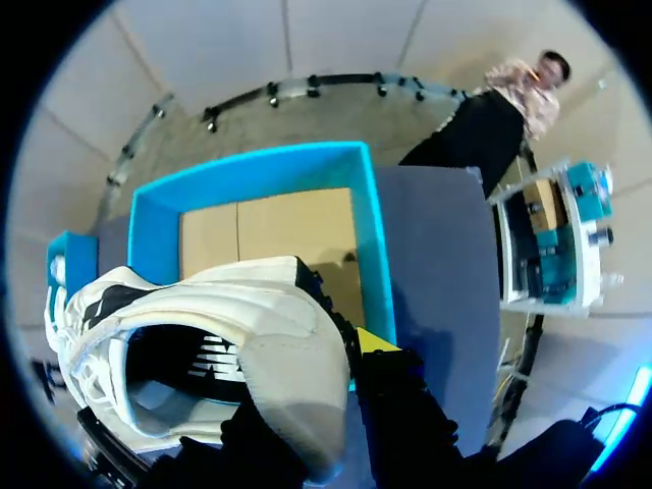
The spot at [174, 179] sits 0.229 metres from the camera.
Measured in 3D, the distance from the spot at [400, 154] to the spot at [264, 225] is 1.243 metres.
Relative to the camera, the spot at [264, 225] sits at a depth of 0.362 metres.
